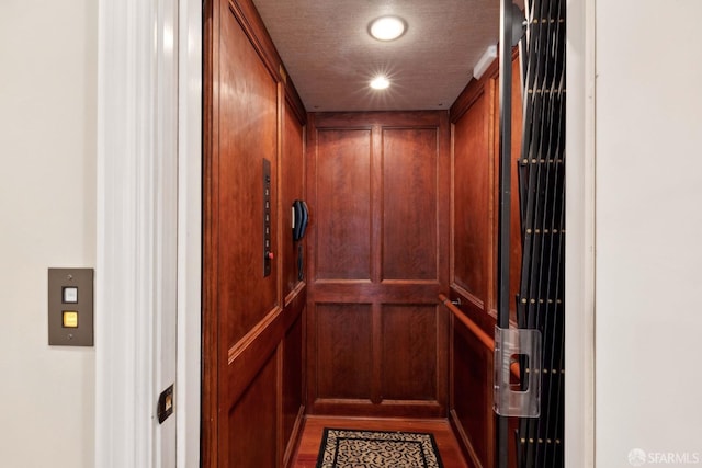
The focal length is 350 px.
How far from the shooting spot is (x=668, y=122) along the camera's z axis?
22.5 inches

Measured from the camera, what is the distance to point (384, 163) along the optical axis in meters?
2.69

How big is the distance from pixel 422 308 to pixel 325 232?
0.94 meters

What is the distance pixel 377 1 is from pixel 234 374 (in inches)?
56.3

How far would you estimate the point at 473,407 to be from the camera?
211cm

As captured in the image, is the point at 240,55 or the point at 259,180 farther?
the point at 259,180

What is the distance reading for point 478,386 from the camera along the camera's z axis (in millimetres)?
2002

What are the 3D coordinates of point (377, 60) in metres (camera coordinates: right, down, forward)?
(0.14, -0.90, 1.84)

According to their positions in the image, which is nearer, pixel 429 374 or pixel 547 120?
pixel 547 120

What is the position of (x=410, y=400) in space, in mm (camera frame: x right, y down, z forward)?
(454, 1267, 2688)

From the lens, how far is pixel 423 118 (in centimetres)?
265

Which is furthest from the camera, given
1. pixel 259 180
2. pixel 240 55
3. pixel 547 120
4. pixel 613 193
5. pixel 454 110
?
pixel 454 110

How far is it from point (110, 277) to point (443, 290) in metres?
2.33

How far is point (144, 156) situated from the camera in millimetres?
648

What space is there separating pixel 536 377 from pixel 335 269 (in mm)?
2063

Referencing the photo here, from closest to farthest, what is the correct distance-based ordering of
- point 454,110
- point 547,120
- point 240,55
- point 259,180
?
point 547,120 < point 240,55 < point 259,180 < point 454,110

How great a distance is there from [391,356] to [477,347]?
86 cm

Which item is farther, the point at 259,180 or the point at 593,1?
the point at 259,180

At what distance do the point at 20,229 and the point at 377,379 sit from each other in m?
2.45

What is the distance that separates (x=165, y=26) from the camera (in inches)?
27.1

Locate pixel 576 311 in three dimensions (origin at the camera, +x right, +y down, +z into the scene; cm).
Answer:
(41, 14, 64)

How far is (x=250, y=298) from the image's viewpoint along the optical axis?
1.35 m

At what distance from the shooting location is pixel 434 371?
2678mm
